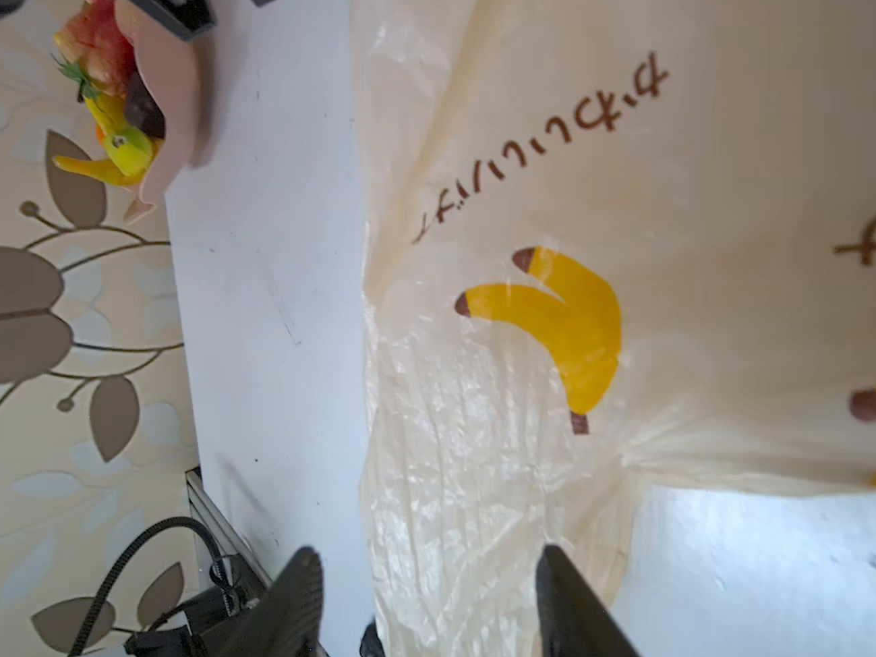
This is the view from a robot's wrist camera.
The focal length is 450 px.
Is the fruits at x=111, y=115 inside 37 inches of the manipulator's finger tips?
A. Yes
B. No
A
